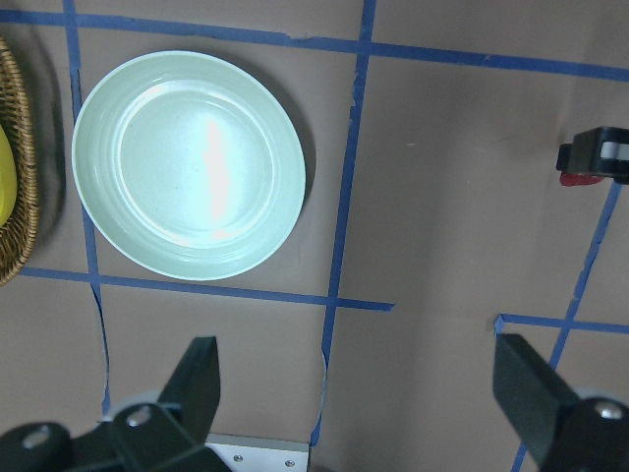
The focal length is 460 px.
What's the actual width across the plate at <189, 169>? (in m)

0.194 m

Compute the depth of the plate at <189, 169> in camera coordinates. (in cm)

40.2 cm

